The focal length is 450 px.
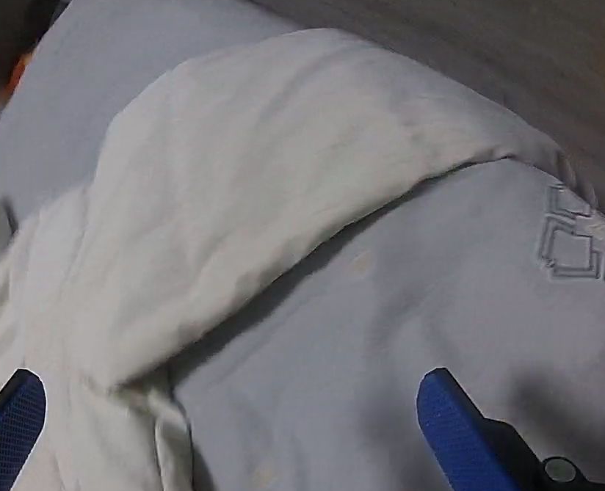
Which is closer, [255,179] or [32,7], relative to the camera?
[255,179]

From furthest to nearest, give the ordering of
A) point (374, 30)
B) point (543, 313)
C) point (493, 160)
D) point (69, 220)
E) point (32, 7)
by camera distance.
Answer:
point (32, 7) → point (374, 30) → point (69, 220) → point (493, 160) → point (543, 313)

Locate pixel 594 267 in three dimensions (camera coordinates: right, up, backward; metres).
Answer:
(0.122, -0.008, -0.160)

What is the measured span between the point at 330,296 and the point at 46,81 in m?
0.77

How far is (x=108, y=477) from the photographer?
228mm

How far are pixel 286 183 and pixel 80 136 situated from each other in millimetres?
403

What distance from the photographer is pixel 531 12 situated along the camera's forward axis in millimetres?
622

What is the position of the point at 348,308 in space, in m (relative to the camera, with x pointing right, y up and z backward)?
(0.023, -0.031, -0.222)

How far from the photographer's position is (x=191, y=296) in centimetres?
23.7

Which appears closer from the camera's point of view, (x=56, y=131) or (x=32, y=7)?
(x=56, y=131)

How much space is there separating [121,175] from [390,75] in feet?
0.59

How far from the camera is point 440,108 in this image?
0.713ft

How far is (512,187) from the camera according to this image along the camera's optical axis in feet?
0.63

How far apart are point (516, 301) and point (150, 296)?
190 mm

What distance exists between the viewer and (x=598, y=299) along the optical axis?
154 mm

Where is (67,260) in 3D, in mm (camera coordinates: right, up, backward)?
(-205, -13, -362)

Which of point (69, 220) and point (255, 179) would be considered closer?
point (255, 179)

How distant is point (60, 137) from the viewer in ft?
1.83

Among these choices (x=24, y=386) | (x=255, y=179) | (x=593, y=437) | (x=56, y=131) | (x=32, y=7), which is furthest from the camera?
(x=32, y=7)

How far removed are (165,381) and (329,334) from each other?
119 millimetres

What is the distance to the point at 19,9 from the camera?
4.986ft

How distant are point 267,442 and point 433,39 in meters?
0.72

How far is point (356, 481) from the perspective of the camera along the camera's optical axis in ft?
0.63
